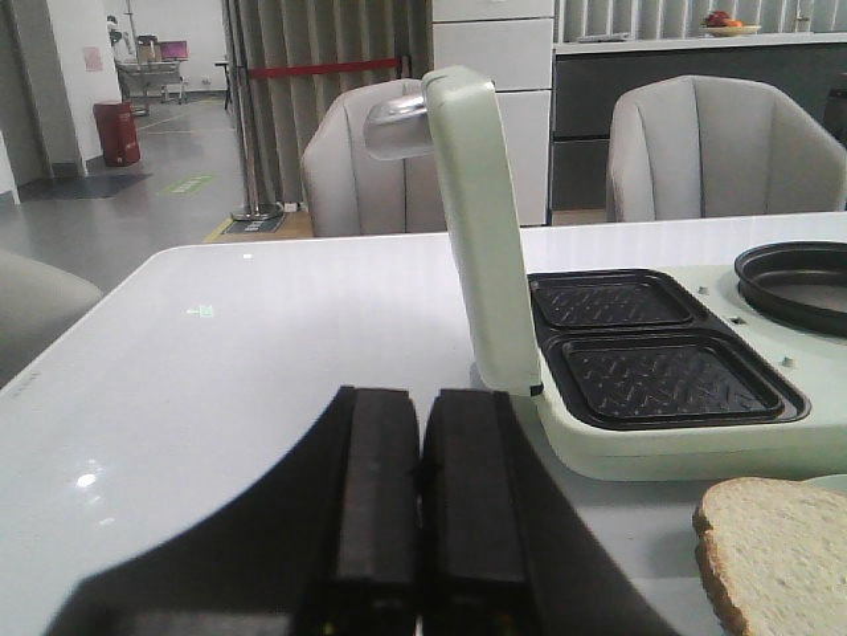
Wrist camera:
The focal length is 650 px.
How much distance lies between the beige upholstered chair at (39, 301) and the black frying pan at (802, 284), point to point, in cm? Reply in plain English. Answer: I'd say 74.1 cm.
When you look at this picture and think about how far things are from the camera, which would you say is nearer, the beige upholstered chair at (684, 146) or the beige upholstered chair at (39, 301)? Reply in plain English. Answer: The nearer one is the beige upholstered chair at (39, 301).
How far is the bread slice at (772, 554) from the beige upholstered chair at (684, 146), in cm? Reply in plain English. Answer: It comes to 123.6 cm.
